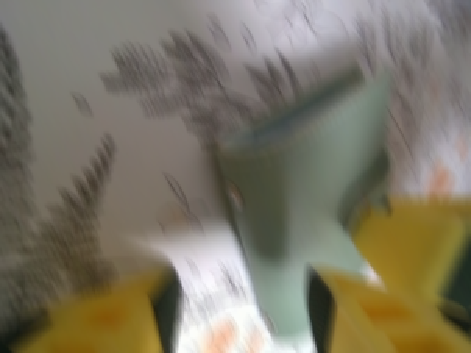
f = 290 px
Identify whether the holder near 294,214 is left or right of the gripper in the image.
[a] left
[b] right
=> [b] right
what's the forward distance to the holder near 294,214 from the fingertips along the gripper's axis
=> 8mm
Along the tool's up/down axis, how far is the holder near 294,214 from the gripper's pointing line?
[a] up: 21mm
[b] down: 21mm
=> [a] up: 21mm
